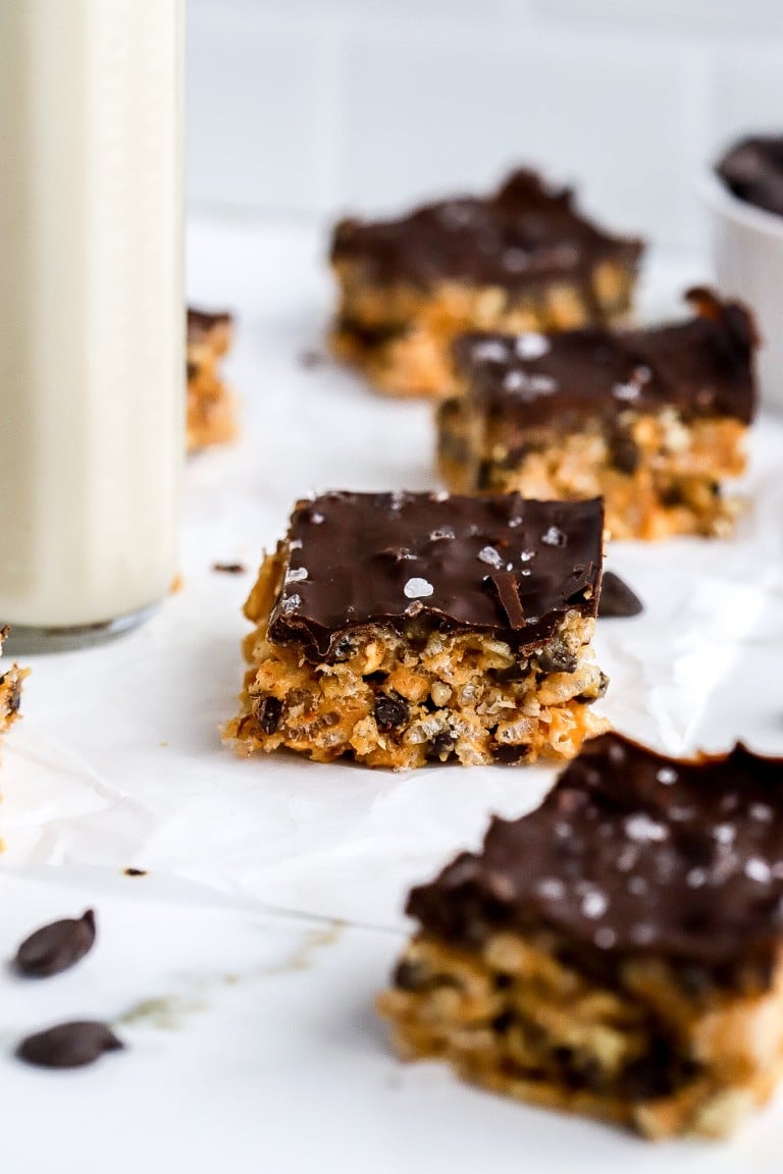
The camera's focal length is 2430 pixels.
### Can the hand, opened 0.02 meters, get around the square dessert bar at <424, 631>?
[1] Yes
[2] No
[2] No

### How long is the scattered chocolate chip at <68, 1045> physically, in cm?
1.1 centimeters.

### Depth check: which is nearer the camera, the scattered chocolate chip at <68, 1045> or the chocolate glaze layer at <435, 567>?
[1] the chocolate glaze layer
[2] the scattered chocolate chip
[2] the scattered chocolate chip

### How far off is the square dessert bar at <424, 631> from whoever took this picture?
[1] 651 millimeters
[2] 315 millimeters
[2] 315 millimeters

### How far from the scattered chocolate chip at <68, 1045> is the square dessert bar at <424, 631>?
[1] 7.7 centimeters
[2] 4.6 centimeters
[1] 7.7 centimeters

